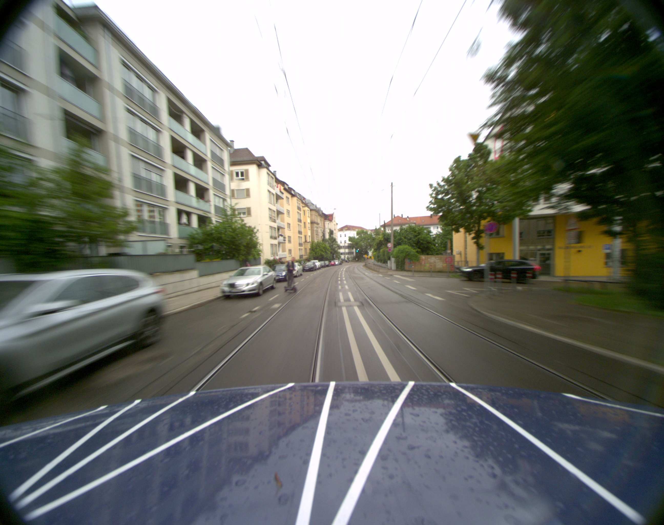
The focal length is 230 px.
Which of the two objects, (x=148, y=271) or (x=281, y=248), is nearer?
(x=148, y=271)

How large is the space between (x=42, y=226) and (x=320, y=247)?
56.1 meters

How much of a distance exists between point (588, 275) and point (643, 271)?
22798 mm

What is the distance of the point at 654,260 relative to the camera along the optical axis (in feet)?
19.1

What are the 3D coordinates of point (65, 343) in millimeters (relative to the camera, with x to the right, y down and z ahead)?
(-3515, 1022, 3061)

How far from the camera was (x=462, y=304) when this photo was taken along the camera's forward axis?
29.6ft

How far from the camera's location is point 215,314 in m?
8.27

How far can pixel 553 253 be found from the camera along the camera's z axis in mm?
22806

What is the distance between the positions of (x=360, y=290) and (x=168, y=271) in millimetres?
9790

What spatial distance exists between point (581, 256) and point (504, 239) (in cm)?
643

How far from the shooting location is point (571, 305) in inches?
352

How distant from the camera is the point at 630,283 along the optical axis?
21.2 ft

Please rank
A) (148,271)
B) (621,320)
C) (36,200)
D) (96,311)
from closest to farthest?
(96,311), (621,320), (36,200), (148,271)

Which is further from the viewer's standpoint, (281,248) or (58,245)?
(281,248)

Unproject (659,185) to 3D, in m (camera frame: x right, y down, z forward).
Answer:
(9.49, -2.30, 6.79)

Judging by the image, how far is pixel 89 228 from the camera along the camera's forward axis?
7169 mm

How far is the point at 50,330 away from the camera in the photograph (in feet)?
9.72

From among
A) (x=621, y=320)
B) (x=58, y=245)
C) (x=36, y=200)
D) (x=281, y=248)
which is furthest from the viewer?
(x=281, y=248)

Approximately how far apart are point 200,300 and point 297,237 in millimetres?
43143

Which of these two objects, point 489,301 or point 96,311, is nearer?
point 96,311

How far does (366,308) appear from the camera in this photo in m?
8.38

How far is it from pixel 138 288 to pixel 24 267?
20.4 feet

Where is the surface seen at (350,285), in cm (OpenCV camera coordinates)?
(113, 136, 1584)
